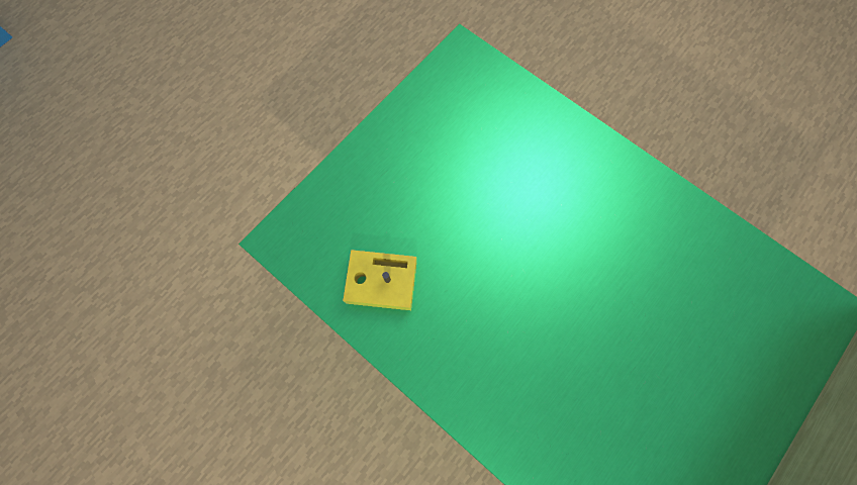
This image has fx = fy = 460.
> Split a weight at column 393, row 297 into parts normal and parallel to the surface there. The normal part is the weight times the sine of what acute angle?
90 degrees
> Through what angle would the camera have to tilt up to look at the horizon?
74 degrees
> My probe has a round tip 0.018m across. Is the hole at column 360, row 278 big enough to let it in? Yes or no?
Yes
